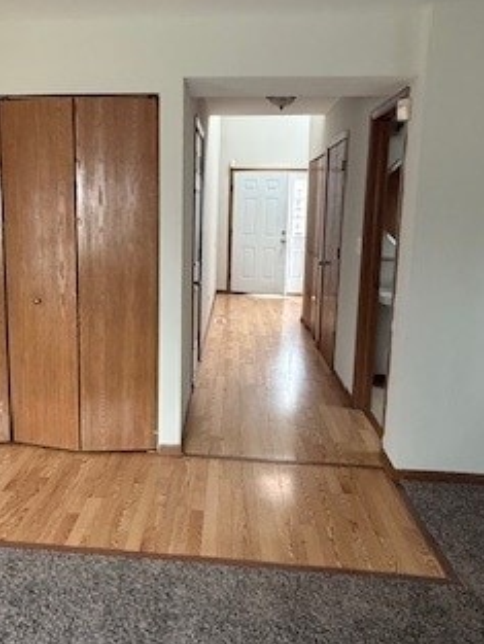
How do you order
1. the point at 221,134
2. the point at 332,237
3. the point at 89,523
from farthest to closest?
the point at 221,134 → the point at 332,237 → the point at 89,523

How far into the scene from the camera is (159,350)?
3202mm

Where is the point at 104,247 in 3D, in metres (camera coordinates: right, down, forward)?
(-0.80, -0.43, 3.05)

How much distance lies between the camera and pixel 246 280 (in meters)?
8.83

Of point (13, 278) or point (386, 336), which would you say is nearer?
point (13, 278)

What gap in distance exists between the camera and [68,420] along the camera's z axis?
3.23m

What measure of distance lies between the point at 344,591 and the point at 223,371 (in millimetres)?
2887

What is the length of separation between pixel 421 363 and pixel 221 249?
19.3 ft

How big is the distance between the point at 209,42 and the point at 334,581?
8.56 feet

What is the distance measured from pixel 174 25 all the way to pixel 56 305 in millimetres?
1671

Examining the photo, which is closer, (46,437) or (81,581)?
(81,581)

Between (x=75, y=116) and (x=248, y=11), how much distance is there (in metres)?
1.06

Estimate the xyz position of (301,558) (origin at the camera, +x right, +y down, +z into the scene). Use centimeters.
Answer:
(23, 98, 242)

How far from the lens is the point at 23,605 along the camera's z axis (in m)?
1.99

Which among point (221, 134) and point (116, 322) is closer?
point (116, 322)

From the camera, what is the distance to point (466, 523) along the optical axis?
2789 millimetres

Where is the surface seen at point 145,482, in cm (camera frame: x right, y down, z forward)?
(-54, 85, 297)

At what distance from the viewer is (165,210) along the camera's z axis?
304cm

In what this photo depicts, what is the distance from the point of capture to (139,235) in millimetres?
3050

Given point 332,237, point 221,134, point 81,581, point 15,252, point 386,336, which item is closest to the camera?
point 81,581

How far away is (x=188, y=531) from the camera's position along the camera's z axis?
8.35 ft

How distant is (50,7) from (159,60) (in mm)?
605
